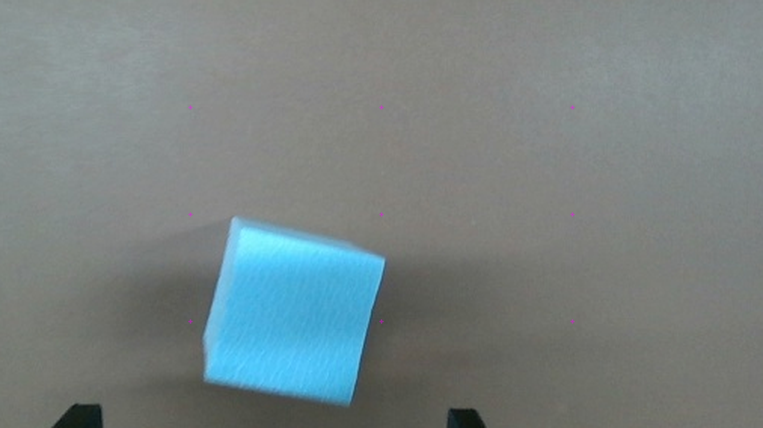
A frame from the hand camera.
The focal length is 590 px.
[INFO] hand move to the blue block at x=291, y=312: 0.2 cm right, 1.6 cm up, 5.0 cm forward
